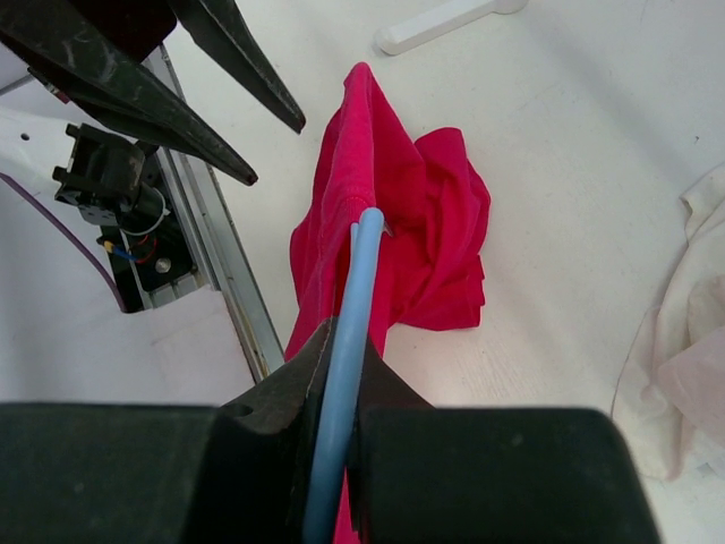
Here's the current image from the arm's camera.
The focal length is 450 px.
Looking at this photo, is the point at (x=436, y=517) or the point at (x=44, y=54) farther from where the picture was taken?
point at (x=44, y=54)

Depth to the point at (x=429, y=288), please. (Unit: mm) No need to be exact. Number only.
445

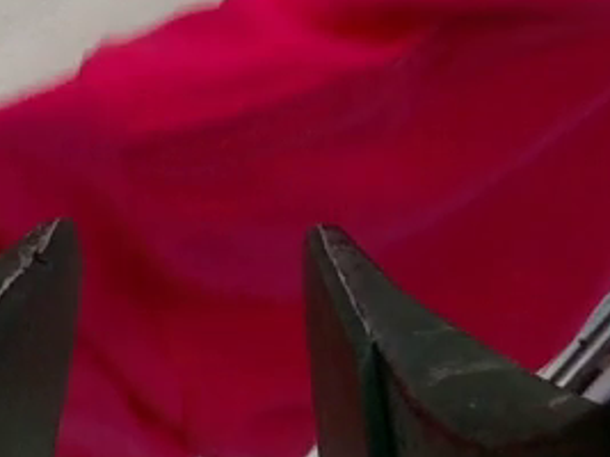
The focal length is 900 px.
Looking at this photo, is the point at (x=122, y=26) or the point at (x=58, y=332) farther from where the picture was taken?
point at (x=122, y=26)

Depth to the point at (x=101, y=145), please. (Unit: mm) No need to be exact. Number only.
156

